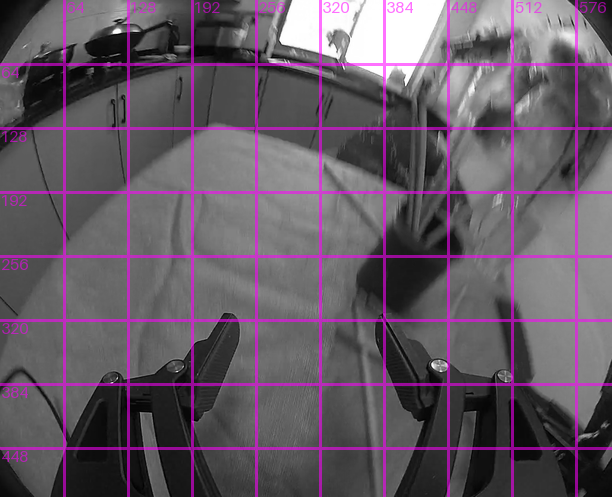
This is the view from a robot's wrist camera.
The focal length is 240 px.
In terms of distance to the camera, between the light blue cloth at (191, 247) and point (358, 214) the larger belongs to point (358, 214).
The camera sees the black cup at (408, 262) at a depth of 201 millimetres.
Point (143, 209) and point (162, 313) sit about 141 millimetres from each other.
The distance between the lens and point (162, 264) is 207 millimetres.
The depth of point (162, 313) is 177 millimetres.
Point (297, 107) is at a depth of 1221 millimetres.
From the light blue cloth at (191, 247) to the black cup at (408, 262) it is 212 millimetres.
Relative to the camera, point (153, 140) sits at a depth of 945 millimetres.
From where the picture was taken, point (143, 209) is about 241 millimetres away.
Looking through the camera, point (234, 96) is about 1221 millimetres away.
